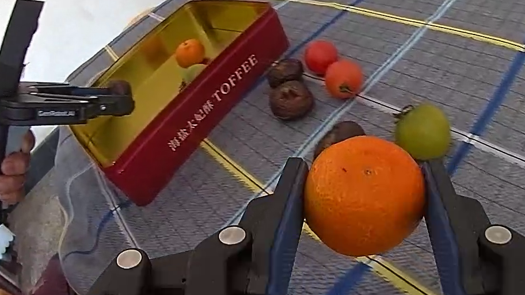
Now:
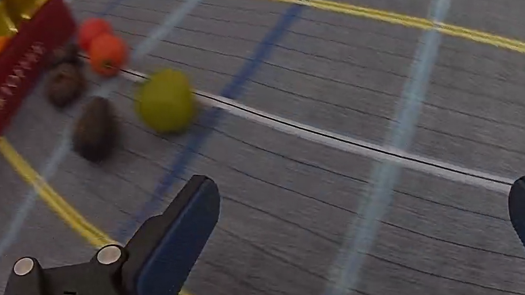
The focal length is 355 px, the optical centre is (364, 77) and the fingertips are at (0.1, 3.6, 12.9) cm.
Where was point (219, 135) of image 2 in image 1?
[470, 167]
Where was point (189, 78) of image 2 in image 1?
[444, 115]
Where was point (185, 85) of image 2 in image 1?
[445, 122]
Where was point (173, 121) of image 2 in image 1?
[433, 152]
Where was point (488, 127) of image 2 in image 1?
out of view
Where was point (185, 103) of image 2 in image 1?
[446, 138]
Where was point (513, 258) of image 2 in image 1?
out of view
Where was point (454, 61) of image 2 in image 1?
out of view
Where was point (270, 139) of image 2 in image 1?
[515, 174]
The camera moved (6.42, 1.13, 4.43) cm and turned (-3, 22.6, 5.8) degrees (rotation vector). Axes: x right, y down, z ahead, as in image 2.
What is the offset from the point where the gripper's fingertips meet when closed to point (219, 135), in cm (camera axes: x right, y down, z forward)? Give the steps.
Match in image 1: (470, 167)
Lens distortion: too large to triangulate
Estimated depth ≈ 18.6 cm
Right of the camera ≈ -8.1 cm
Down from the camera ≈ 3.3 cm
From the fingertips = (right, down, depth) - fingertips = (-8.1, 3.3, 18.6) - (0.1, 3.6, 12.9) = (-8.2, -0.3, 5.7) cm
Between the fingers? no
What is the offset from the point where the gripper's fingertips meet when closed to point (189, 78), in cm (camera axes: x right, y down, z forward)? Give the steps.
Match in image 1: (444, 115)
Lens distortion: too large to triangulate
Estimated depth ≈ 21.8 cm
Right of the camera ≈ -11.8 cm
Down from the camera ≈ 0.1 cm
From the fingertips = (right, down, depth) - fingertips = (-11.8, 0.1, 21.8) - (0.1, 3.6, 12.9) = (-11.9, -3.5, 8.9) cm
Between the fingers? no
